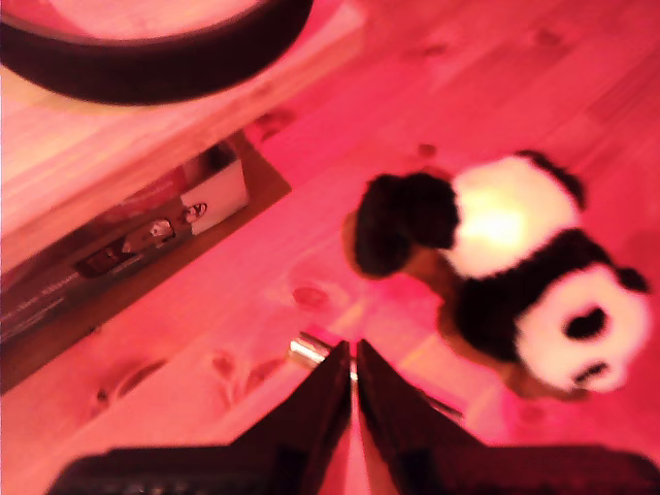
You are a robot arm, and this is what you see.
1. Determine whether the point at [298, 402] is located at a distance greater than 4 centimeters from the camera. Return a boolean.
True
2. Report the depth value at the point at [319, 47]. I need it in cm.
21.7 centimeters
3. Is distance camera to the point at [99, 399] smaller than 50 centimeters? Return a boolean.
True
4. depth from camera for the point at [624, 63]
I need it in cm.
43.5 centimeters
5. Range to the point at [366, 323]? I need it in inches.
12.1 inches
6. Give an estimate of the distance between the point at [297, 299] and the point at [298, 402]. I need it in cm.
21.7 centimeters
